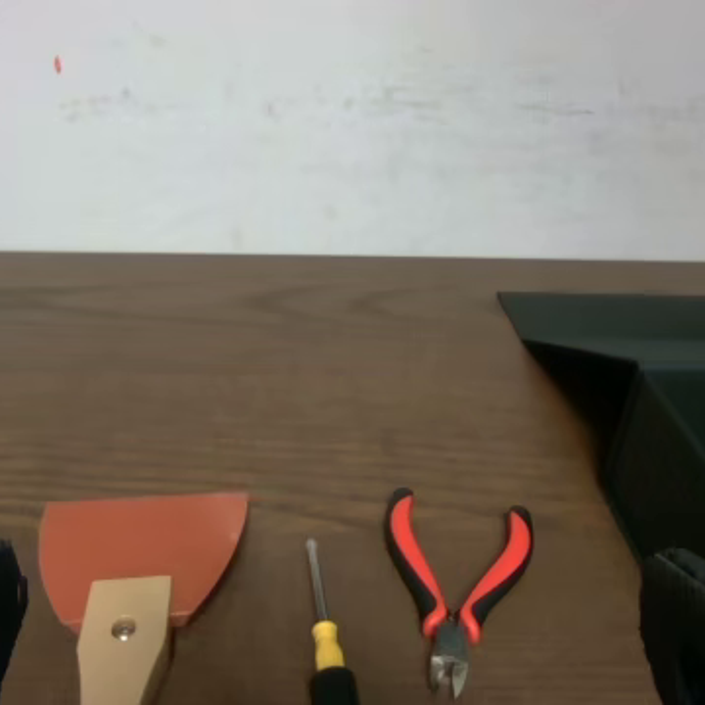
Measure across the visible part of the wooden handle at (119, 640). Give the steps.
Physical span ≈ 3.4 cm
Edges: (79, 640), (167, 640)
Apparent span = 167 − 79 = 88 px
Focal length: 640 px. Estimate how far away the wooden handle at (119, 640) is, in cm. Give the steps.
Depth = focal length × physical span / apparent span = 640 × 3.4 / 88 = 24.7 cm
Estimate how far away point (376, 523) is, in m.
0.330
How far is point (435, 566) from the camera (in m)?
0.307
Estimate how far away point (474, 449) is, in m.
0.382
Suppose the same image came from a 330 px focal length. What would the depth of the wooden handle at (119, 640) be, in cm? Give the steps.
Depth = focal length × physical span / apparent span = 330 × 3.4 / 88 = 12.8 cm
